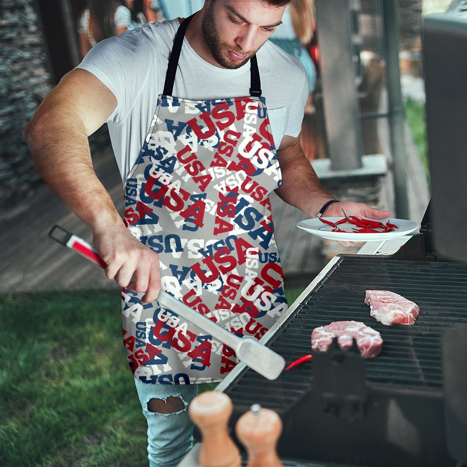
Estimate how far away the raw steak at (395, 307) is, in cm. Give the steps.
Edges: (364, 299), (418, 315)
Real size ≈ 13.7 cm
Size in the image = √((418 - 364)² + (315 - 299)²) = 56 px
Focal length ≈ 590 px
Distance from the camera = focal length × real size / size in the image = 590 × 13.7 / 56 = 144.3 cm
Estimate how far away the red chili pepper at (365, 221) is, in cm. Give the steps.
Edges: (351, 217), (383, 220)
Real size ≈ 9.9 cm
Size in the image = √((383 - 351)² + (220 - 217)²) = 32 px
Distance from the camera = focal length × real size / size in the image = 590 × 9.9 / 32 = 182.5 cm
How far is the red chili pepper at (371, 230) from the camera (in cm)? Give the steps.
Edges: (358, 232), (381, 232)
Real size ≈ 6.8 cm
Size in the image = 381 - 358 = 23 px
Distance from the camera = focal length × real size / size in the image = 590 × 6.8 / 23 = 174.4 cm
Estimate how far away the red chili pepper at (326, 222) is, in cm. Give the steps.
Edges: (318, 219), (335, 225)
Real size ≈ 5.7 cm
Size in the image = √((335 - 318)² + (225 - 219)²) = 18 px
Distance from the camera = focal length × real size / size in the image = 590 × 5.7 / 18 = 186.8 cm
